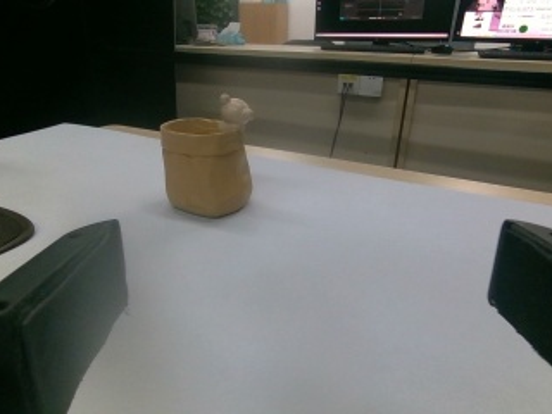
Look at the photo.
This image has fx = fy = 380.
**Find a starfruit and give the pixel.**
not in view

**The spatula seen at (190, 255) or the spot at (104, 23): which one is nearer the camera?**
no spatula visible

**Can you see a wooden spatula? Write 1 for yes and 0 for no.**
0

